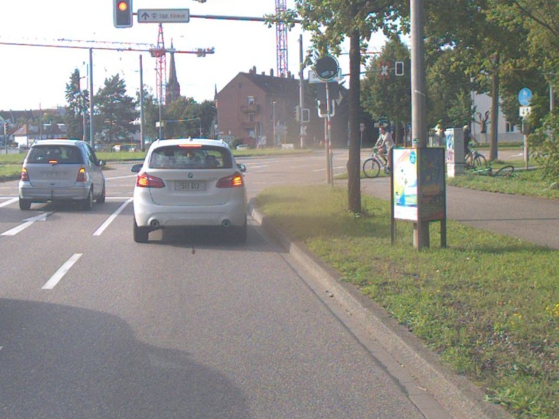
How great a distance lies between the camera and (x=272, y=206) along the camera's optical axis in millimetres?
19667

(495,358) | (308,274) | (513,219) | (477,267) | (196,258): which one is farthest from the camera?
(513,219)

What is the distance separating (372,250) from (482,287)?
123 inches

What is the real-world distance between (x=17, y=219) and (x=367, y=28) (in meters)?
7.89

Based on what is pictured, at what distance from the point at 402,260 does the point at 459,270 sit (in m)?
1.08

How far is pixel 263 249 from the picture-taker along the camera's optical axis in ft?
45.7

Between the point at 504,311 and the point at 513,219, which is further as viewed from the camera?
the point at 513,219

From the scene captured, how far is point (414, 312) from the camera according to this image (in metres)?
7.71

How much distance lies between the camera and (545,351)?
631cm

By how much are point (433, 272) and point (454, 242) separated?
10.2 feet

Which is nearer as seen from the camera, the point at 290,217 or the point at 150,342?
the point at 150,342

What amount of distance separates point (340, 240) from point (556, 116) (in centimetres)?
822

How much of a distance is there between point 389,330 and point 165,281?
3.76 metres

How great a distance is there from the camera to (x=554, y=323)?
6949 millimetres

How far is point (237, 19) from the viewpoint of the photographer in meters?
31.8

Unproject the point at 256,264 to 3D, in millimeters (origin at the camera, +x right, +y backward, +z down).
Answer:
(-291, -12071, 660)

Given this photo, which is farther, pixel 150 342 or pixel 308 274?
pixel 308 274

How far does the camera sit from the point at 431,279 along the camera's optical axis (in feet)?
30.7

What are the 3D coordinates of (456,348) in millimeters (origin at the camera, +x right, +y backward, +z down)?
(1157, -6420, 867)

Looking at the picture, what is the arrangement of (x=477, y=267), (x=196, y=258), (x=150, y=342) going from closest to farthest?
(x=150, y=342) → (x=477, y=267) → (x=196, y=258)

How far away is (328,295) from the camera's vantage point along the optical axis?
987 cm

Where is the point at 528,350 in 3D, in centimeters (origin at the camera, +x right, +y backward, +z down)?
(162, -641, 87)

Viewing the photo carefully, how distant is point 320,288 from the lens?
10.2 metres
